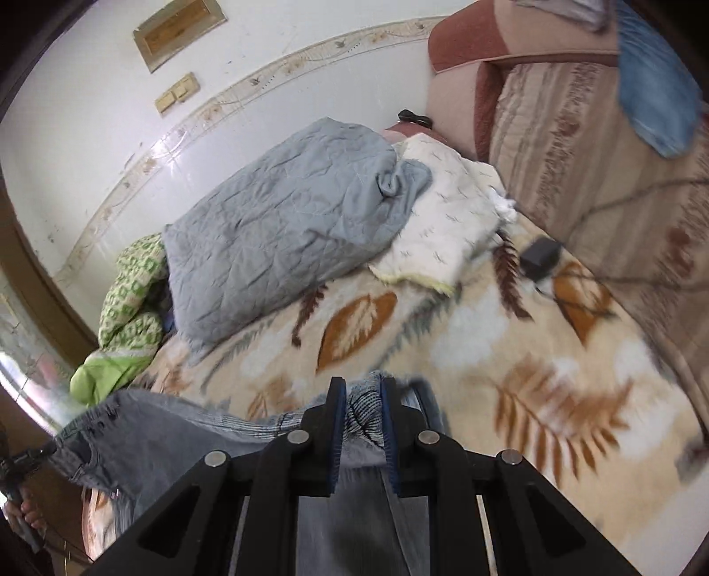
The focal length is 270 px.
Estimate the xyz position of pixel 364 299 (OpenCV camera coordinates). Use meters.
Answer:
(0.009, -0.022, 0.472)

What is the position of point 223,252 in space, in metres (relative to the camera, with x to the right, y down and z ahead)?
(-0.286, -0.127, 0.516)

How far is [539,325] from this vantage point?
0.911 feet

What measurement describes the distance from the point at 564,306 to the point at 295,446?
33.1 cm

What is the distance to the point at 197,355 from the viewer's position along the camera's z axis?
567 millimetres

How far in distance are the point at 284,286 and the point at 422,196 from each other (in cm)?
30.2

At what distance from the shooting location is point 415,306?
1.290 ft

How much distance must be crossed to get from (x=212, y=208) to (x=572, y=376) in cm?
74.9

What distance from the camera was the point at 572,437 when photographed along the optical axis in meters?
0.177

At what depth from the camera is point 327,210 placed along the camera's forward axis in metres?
0.453

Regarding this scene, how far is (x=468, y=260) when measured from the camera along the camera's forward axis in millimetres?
395

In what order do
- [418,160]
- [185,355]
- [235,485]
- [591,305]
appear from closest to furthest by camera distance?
[235,485]
[591,305]
[418,160]
[185,355]

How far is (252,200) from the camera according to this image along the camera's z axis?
531 mm

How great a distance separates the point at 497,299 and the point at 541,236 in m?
0.168

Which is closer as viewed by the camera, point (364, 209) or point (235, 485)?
point (235, 485)

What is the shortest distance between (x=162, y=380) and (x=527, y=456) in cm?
78.0

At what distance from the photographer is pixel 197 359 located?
1.849 ft

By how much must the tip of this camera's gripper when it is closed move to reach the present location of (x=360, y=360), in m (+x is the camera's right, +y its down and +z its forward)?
(0.001, 0.031, 0.246)

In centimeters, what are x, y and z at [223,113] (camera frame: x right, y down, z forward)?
(-44.7, -65.5, 63.4)

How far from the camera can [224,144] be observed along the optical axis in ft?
2.304

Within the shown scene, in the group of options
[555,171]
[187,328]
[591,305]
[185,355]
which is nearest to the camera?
[591,305]

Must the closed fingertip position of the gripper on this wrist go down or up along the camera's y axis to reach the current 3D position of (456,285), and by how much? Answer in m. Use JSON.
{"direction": "up", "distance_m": 0.076}

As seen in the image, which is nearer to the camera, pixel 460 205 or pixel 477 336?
pixel 477 336

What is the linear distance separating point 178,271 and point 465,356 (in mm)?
661

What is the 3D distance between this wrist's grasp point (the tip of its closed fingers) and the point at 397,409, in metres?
0.037

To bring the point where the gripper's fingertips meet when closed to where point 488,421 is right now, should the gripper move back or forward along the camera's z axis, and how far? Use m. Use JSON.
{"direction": "forward", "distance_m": 0.105}
